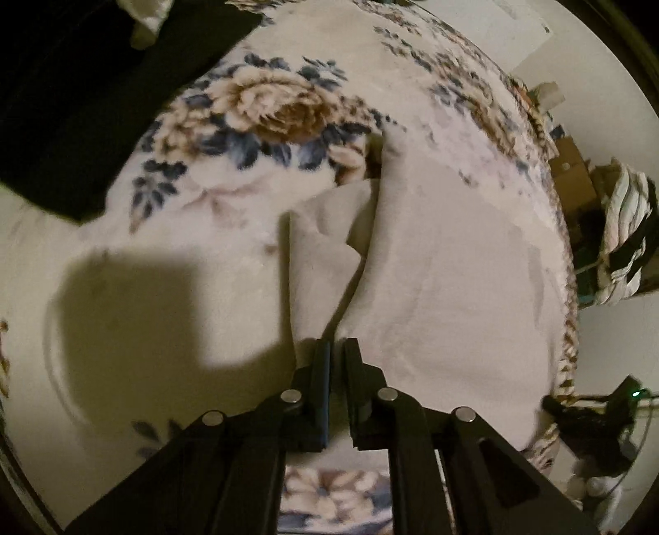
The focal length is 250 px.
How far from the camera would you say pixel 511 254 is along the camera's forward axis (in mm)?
234

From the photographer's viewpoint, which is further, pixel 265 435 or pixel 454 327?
pixel 454 327

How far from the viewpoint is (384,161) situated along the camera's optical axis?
0.579ft

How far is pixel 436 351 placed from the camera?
0.16 meters

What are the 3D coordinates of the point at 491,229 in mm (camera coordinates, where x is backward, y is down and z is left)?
(-225, -53, -169)

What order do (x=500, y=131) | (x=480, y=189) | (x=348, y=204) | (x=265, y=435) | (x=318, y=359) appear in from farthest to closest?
(x=500, y=131)
(x=480, y=189)
(x=348, y=204)
(x=318, y=359)
(x=265, y=435)

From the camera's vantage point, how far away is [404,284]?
0.504 ft

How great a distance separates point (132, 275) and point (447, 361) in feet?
0.69

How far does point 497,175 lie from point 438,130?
4.56 inches

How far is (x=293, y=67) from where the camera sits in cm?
17.3

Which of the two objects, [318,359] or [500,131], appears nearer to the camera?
[318,359]

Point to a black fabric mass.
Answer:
[74, 103]

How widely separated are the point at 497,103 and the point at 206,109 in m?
0.63

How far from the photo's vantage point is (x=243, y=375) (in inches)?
4.82

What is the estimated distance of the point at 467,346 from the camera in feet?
0.57

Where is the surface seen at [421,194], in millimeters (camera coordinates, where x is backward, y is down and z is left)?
(-184, -68, -72)

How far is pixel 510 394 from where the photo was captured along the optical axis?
0.623ft

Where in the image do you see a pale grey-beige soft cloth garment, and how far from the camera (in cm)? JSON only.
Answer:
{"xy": [444, 288], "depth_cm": 17.4}

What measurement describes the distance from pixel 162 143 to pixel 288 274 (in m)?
0.12
